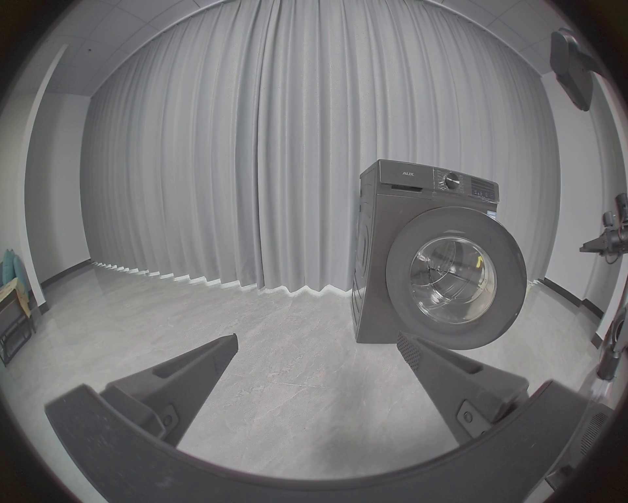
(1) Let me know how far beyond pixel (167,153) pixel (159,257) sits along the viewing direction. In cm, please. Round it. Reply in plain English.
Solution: Around 30 cm, I think.
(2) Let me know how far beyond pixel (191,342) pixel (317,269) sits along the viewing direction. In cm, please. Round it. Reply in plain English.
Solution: Around 50 cm, I think.
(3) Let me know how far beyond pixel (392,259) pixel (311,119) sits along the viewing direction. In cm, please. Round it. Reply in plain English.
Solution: Around 31 cm, I think.
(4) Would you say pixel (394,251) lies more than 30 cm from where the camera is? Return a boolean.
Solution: True
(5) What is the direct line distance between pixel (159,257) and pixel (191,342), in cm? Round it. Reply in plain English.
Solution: I'd say 108 cm.
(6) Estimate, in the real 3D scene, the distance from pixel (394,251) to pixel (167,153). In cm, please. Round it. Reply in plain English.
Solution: ~171 cm
